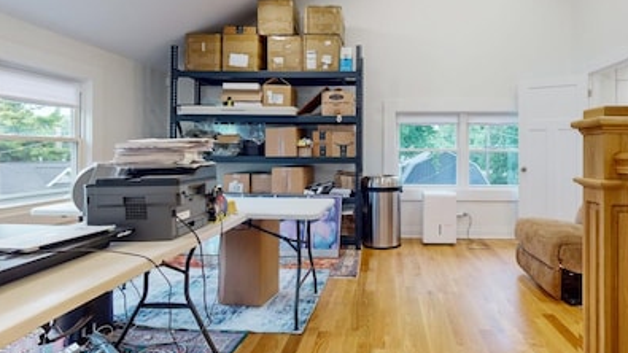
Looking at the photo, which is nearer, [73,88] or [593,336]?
[593,336]

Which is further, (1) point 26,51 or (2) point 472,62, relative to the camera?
(2) point 472,62

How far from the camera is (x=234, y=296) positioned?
301 centimetres

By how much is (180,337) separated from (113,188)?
1134 millimetres

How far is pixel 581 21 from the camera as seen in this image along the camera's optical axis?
4263mm

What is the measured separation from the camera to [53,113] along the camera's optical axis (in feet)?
13.4

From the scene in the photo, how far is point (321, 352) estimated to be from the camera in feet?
7.49

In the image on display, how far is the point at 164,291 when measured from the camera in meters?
3.36

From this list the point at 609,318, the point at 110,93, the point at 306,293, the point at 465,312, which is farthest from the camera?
the point at 110,93

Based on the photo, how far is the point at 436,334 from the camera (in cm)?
241

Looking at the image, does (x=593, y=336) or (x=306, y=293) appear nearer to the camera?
(x=593, y=336)

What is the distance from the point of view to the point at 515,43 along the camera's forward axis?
15.2 ft

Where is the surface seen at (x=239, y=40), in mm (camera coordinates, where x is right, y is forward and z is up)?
(-739, 4575, 1423)

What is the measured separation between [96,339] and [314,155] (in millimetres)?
2703

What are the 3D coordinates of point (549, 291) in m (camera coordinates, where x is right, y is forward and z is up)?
(1.68, 2.88, -0.82)

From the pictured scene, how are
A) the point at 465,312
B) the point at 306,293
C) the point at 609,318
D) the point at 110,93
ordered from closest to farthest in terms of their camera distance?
1. the point at 609,318
2. the point at 465,312
3. the point at 306,293
4. the point at 110,93

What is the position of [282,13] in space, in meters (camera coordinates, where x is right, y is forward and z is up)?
(-0.30, 4.54, 1.72)

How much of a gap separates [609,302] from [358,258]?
3.12 meters

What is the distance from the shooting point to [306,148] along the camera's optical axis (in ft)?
15.2

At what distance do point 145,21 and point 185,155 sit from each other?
2755 mm

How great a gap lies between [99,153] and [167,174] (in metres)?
2.83

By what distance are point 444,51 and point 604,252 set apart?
163 inches

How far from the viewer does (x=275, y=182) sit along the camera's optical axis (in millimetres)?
4633
